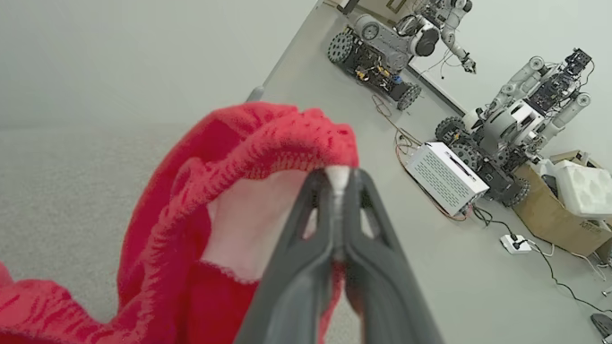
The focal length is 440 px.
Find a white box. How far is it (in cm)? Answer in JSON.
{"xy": [449, 180], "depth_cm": 202.8}
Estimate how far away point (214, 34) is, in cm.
91.4
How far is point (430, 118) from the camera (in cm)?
324.3
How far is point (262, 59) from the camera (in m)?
1.106
